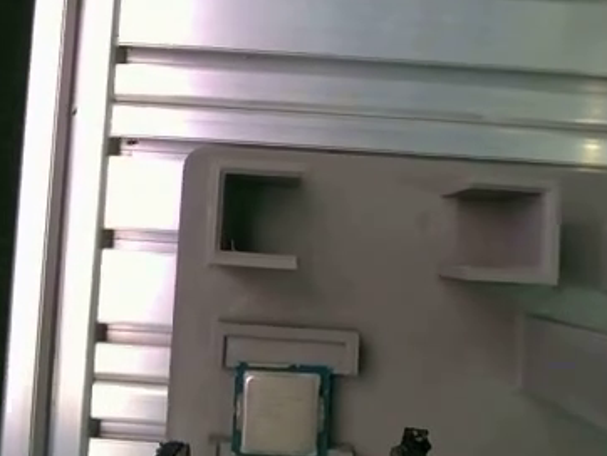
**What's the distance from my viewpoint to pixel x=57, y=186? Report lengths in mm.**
The depth is 280 millimetres.

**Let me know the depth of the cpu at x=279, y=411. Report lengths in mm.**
Its depth is about 262 millimetres.

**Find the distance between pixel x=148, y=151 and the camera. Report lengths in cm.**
I'd say 28.6 centimetres.

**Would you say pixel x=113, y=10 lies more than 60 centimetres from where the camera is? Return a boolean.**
false

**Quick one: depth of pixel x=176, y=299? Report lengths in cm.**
About 27.6 centimetres from the camera.

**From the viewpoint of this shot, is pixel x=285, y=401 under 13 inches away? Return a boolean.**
true

